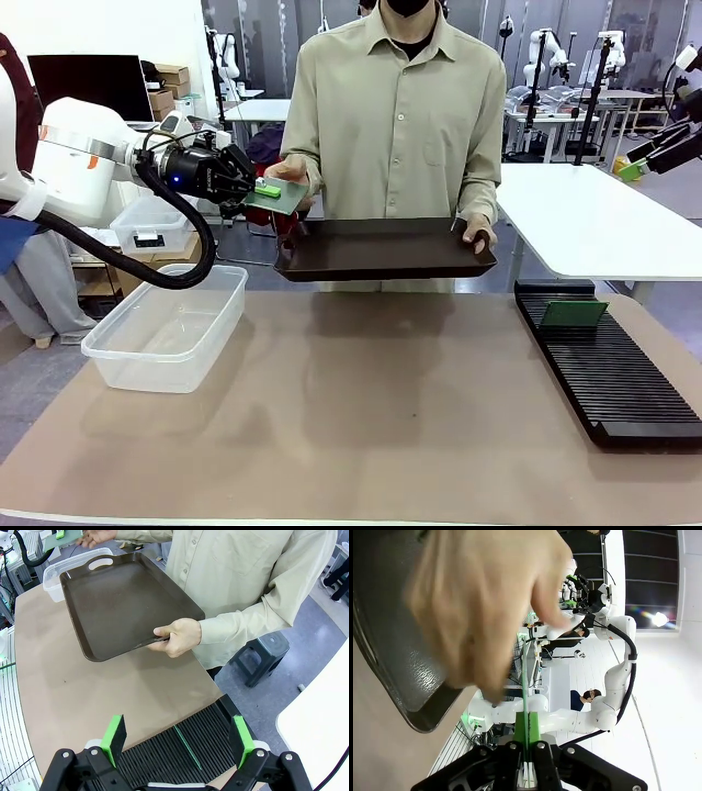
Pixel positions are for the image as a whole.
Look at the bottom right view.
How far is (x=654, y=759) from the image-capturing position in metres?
2.155

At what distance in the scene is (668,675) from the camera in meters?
3.325

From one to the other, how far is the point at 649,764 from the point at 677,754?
52.6cm

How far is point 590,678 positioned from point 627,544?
360.5 cm

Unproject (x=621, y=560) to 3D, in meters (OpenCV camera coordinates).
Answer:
(2.401, -2.648, 4.201)

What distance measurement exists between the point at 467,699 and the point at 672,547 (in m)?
5.925

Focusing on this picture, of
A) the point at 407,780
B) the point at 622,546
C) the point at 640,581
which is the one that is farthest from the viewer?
the point at 640,581

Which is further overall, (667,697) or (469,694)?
(667,697)

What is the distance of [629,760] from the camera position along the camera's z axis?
2288 millimetres

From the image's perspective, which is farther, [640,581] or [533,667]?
[640,581]

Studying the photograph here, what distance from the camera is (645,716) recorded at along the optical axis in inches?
109.12

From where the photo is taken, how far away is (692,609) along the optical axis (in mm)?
3739

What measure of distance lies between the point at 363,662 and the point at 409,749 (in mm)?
243

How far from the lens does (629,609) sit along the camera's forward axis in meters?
4.790

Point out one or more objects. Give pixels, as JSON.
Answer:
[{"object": "PCB", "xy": [525, 688]}]

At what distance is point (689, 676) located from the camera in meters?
3.152

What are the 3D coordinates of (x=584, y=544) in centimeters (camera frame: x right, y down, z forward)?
(147.7, -311.8, 433.1)

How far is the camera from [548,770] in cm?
9.2
